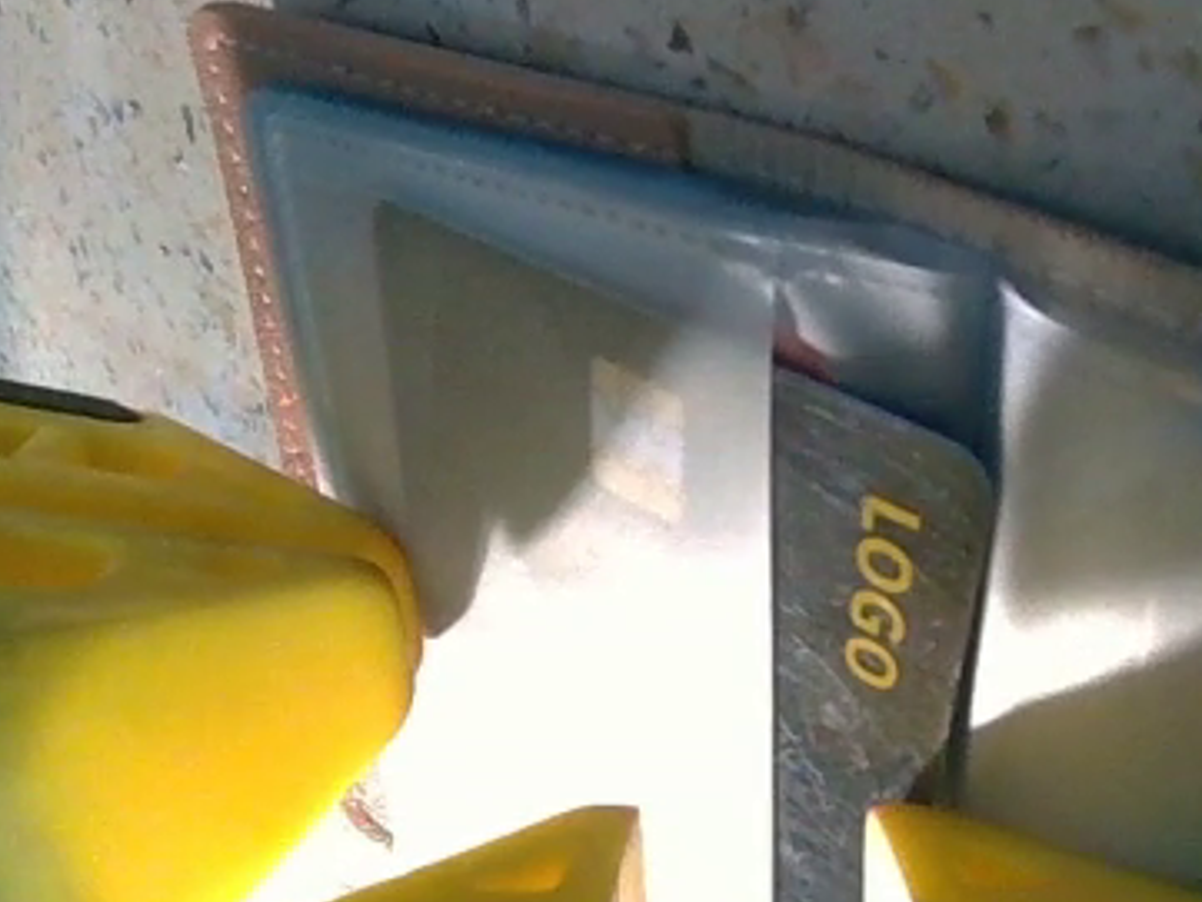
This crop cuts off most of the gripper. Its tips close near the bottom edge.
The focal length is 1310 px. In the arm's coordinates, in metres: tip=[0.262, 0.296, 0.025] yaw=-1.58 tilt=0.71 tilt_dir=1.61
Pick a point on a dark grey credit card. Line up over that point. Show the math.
Dark grey credit card: pixel (860, 607)
Going straight down, the gripper lands at: (809, 820)
Gap right in the image ≈ 0.005 m
Gap up in the image ≈ 0.022 m
Image right, in the arm's axes = (cos(yaw), sin(yaw)) = (cos(-1.58), sin(-1.58)) = (-0.009, -1.000)
Image up, in the arm's axes = (-sin(yaw), cos(yaw)) = (1.000, -0.009)
Move = gap right · image right + gap up · image up = 0.005 · (-0.009, -1.000) + 0.022 · (1.000, -0.009) = (0.022, -0.005) m
Goal = tip + move = (0.262, 0.296) + (0.022, -0.005) = (0.284, 0.291) m
Distance to move = √(0.022² + (-0.005)²) = 0.023 m
Lined up before the move (within 0.02 m)? 0.023 ≥ 0.02, so no
